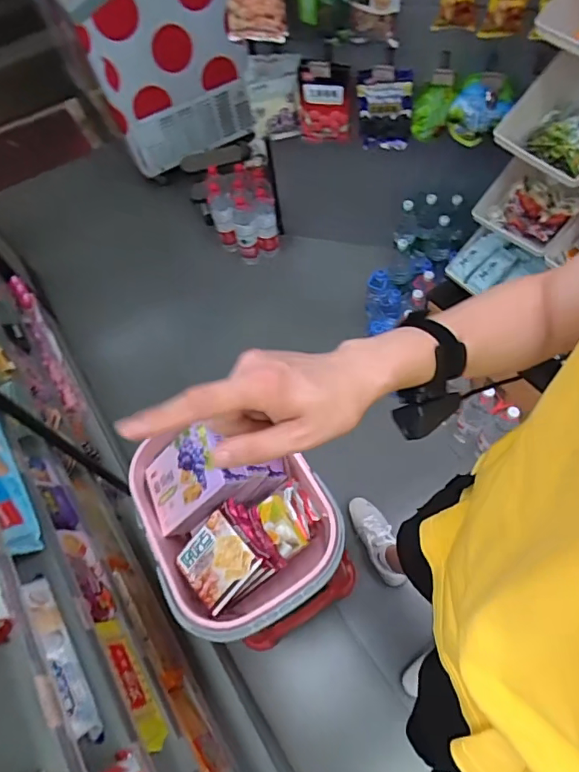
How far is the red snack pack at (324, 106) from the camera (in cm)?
151.0
